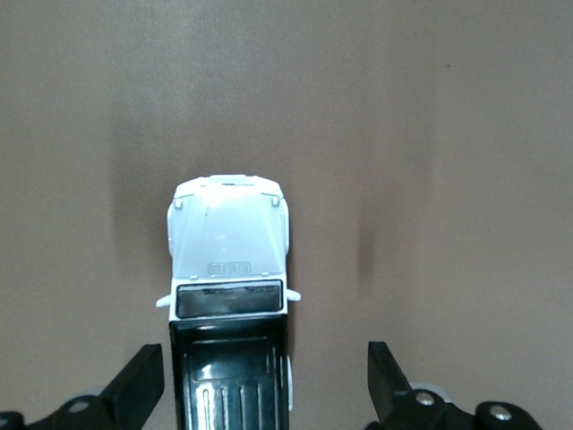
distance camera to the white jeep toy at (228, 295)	5.2 in.
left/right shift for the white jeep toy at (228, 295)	0.5 in to the left.
